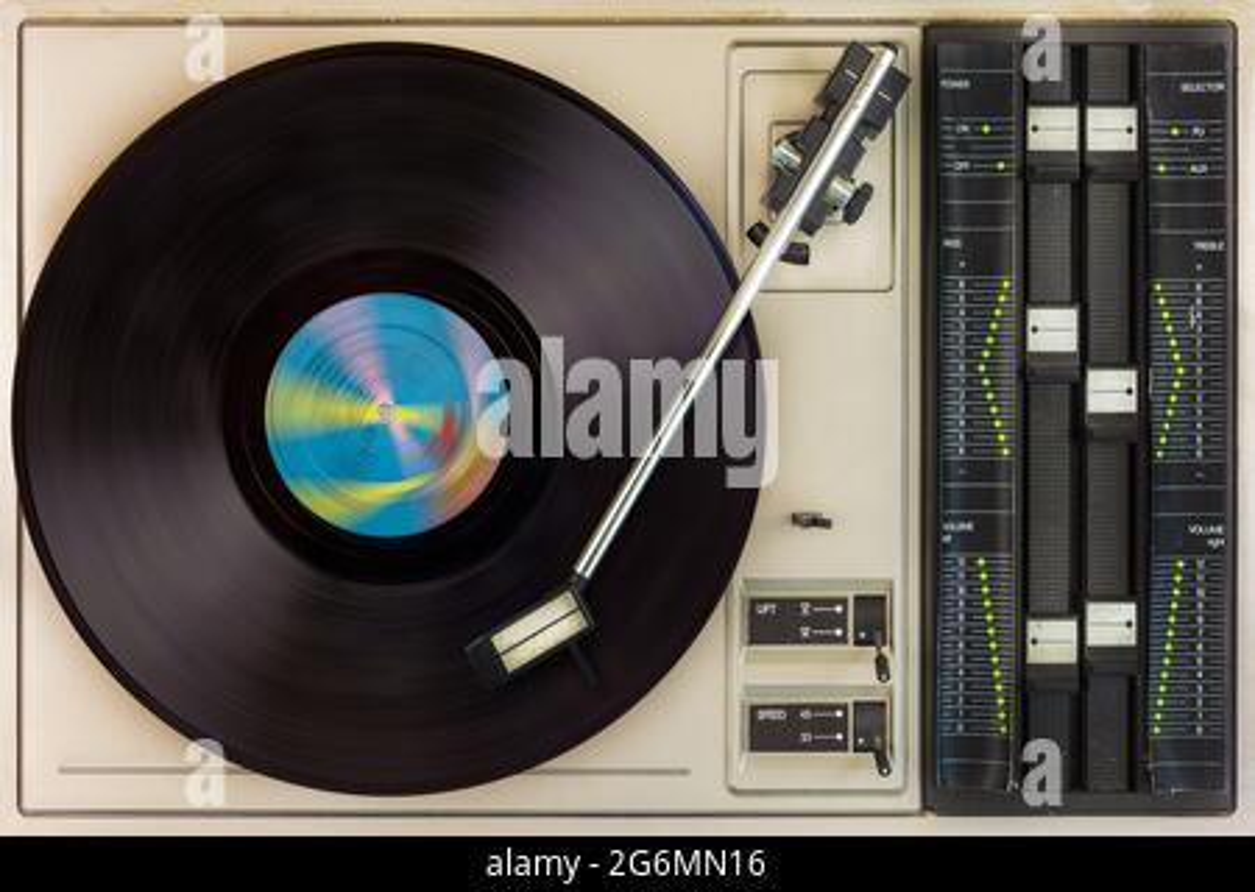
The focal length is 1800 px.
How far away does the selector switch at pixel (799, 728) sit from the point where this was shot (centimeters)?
About 75.3 centimeters.

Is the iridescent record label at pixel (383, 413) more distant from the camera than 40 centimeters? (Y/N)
Y

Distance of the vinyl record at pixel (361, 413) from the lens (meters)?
0.732 meters from the camera.

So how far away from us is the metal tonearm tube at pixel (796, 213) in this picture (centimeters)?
Close to 71.8 centimeters.

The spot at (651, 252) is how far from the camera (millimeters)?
Its depth is about 721 millimeters.

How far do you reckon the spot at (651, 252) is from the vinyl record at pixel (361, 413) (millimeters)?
I get 135 millimeters.

